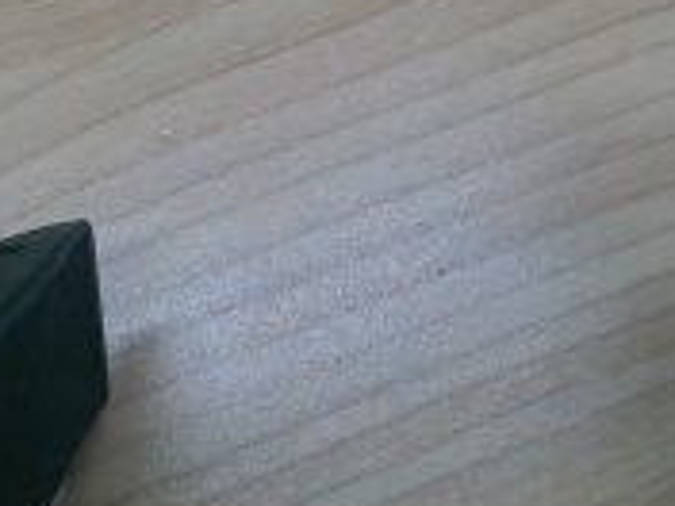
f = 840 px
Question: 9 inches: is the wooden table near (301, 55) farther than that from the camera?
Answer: No.

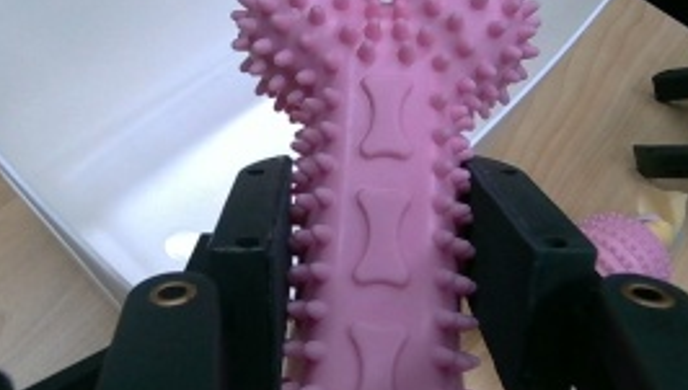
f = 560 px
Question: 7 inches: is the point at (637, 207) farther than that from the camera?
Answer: Yes.

